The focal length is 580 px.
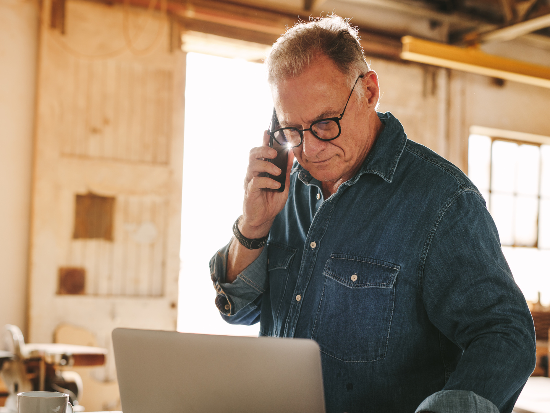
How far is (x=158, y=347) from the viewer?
104 centimetres

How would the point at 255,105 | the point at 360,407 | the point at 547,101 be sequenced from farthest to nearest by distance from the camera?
the point at 547,101
the point at 255,105
the point at 360,407

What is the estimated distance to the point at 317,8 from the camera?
5.30 metres

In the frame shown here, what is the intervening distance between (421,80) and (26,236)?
4009 millimetres

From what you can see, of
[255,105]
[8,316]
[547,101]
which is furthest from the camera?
[547,101]

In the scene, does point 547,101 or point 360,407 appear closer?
point 360,407

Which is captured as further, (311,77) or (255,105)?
(255,105)

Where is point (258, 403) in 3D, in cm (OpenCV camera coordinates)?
(-3, 34, 98)

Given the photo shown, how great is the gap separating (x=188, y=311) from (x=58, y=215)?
81.7 inches

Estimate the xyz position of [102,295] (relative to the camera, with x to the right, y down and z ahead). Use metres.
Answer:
(-1.34, 0.69, 4.46)

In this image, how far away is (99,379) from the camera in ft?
14.4

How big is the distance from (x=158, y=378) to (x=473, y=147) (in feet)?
19.6

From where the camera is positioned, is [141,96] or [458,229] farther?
[141,96]

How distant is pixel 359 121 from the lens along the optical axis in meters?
1.39

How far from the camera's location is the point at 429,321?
4.15ft

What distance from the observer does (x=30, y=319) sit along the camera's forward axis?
423 centimetres

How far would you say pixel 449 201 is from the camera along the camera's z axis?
1225mm

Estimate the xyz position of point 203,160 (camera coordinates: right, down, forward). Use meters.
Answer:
(-0.66, -0.42, 5.24)

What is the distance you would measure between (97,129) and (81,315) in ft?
4.73

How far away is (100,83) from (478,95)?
4.00 meters

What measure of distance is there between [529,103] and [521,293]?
243 inches

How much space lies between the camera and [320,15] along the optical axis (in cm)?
538

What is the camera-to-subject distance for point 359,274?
1.32 meters
